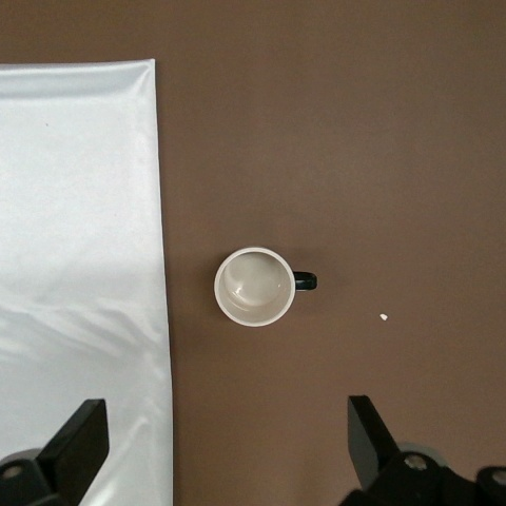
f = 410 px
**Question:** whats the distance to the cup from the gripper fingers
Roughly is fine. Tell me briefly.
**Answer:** The gap between the jaw tips and the cup is about 16 inches.

